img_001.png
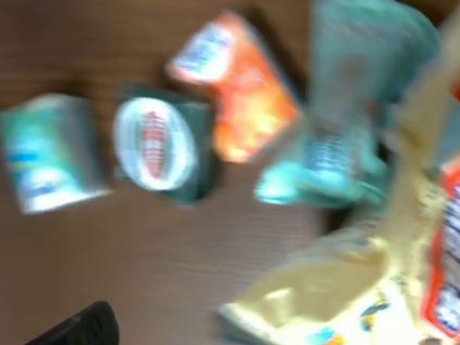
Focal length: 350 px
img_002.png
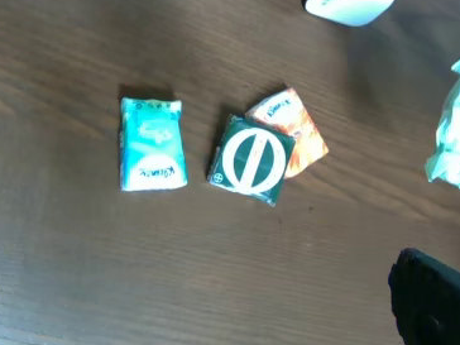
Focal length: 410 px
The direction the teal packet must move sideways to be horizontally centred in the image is right.
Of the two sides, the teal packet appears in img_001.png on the left.
